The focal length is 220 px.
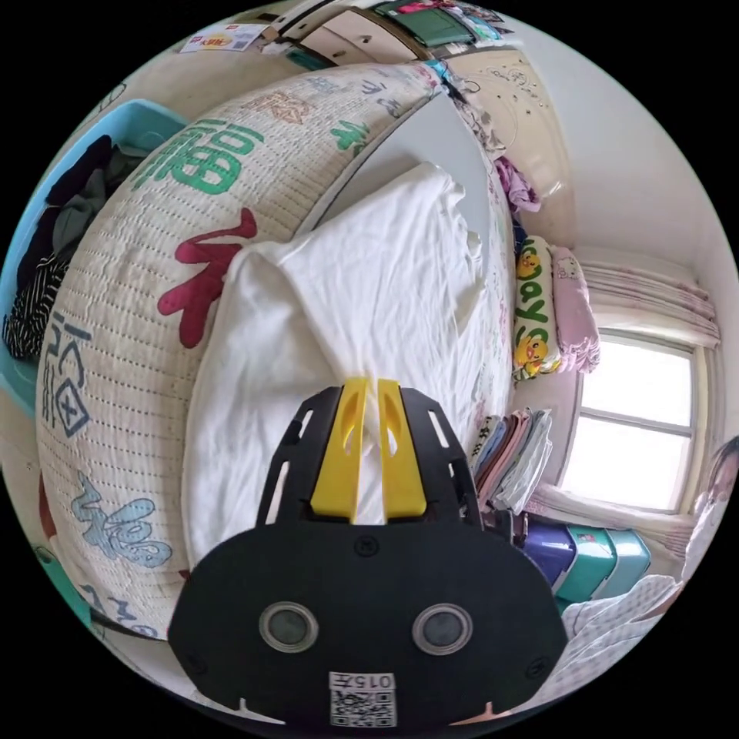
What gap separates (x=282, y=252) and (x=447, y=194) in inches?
12.30

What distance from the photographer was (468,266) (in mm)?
379

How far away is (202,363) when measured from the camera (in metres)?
0.104

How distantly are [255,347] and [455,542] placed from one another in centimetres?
13.8

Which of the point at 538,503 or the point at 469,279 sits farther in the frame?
the point at 538,503

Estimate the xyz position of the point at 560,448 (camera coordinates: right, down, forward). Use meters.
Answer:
(1.383, 0.535, 1.171)

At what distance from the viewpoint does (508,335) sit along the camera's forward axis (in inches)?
37.67

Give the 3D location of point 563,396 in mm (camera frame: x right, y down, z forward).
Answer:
(1458, 161, 1257)

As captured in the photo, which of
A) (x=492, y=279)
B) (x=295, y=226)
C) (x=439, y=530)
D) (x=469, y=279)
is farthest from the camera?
(x=492, y=279)

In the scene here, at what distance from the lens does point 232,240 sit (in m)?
0.114

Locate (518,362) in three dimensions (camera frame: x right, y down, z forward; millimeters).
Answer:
(918, -85, 1180)

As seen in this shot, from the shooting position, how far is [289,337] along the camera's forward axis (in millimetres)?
143

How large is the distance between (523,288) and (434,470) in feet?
4.834

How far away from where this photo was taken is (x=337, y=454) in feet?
0.256

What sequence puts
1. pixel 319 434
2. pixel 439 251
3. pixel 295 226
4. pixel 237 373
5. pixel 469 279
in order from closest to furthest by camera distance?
pixel 319 434
pixel 237 373
pixel 295 226
pixel 439 251
pixel 469 279

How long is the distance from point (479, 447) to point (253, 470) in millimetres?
726

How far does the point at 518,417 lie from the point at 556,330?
715mm

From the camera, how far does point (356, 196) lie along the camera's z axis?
0.169 m

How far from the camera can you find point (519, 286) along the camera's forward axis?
1.100 metres

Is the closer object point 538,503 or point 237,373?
point 237,373

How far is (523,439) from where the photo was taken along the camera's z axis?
2.080ft

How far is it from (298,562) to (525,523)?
1.447 m

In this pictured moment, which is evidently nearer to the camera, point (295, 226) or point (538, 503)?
point (295, 226)
